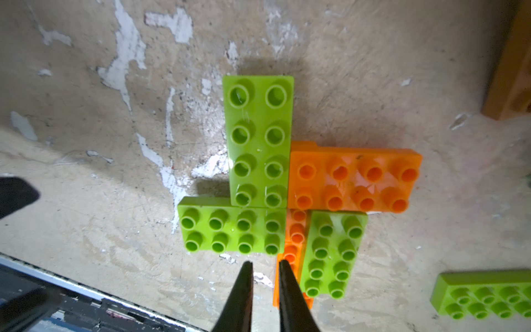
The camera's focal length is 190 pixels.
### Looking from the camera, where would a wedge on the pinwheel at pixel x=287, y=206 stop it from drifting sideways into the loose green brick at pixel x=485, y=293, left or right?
Right

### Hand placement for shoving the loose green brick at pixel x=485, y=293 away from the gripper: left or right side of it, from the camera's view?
Left

